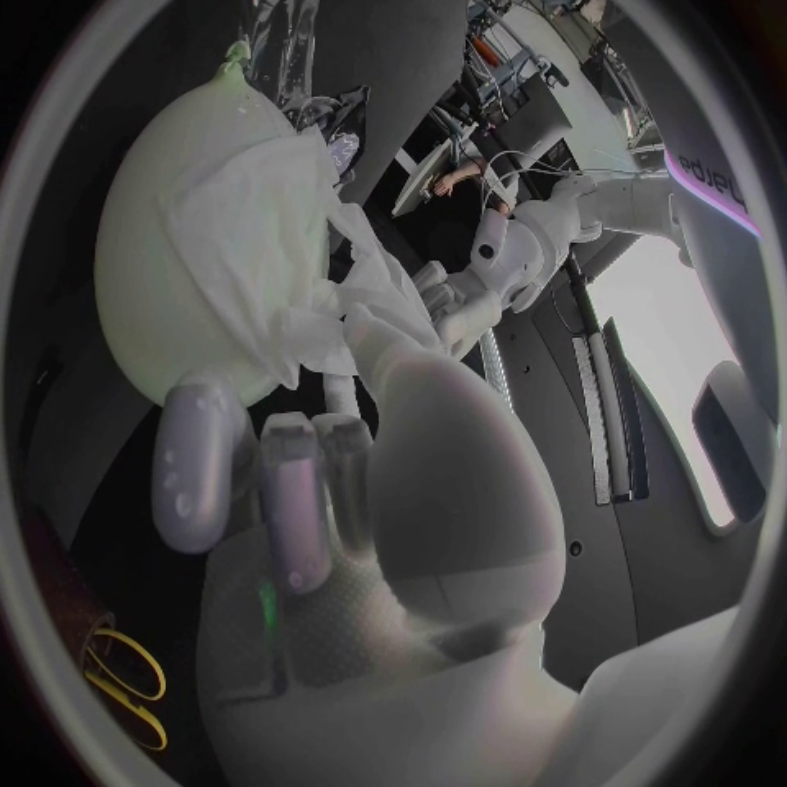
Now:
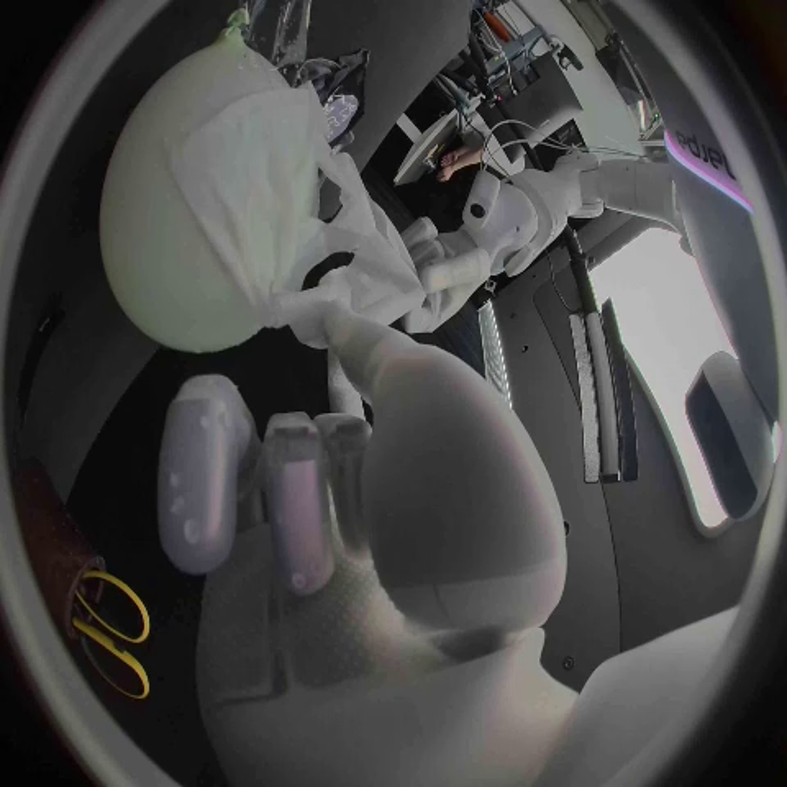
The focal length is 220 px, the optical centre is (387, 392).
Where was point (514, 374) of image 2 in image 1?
[517, 396]
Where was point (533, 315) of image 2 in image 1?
[534, 337]
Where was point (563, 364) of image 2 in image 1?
[566, 384]
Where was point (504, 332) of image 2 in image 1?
[504, 352]
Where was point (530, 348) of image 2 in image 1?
[532, 368]
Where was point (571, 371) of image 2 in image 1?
[577, 394]
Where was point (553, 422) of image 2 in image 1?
[560, 442]
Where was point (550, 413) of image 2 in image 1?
[556, 434]
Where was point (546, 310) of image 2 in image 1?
[547, 331]
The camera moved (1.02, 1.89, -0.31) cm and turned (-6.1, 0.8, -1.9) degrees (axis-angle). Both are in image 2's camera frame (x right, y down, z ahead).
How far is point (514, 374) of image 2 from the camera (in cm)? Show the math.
Match in image 1: (517, 396)
Lens distortion: too large to triangulate
Estimated depth ~ 179.8 cm
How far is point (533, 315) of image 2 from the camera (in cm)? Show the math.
Match in image 1: (534, 337)
Lens distortion: too large to triangulate
Estimated depth ~ 186.7 cm
